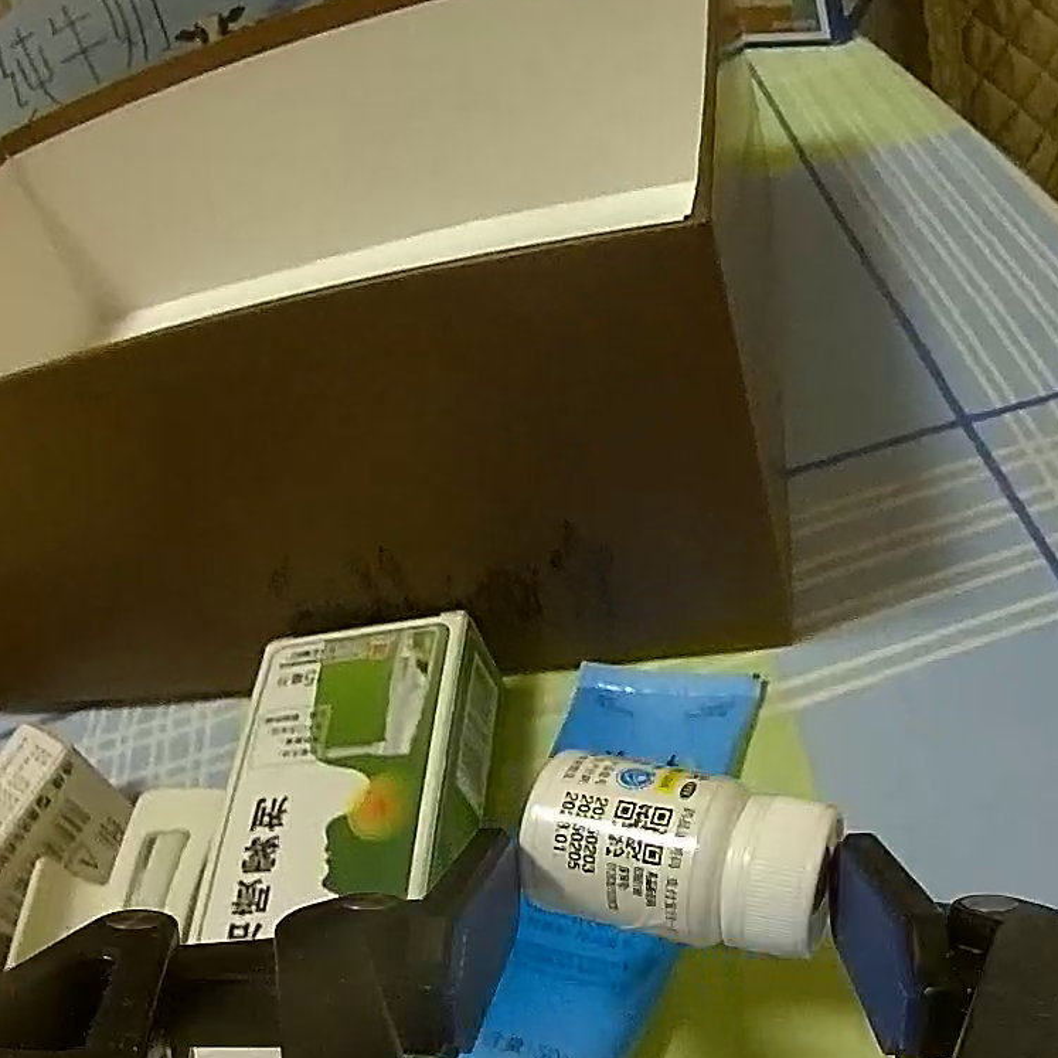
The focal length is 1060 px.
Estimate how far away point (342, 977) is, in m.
0.081
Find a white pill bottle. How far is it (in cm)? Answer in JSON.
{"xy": [697, 860], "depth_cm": 13.2}
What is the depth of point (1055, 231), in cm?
34.4
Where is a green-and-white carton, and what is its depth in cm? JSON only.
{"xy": [360, 776], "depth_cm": 21.7}
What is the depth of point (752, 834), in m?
0.132
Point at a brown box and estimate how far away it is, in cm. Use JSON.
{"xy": [383, 310], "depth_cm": 18.3}
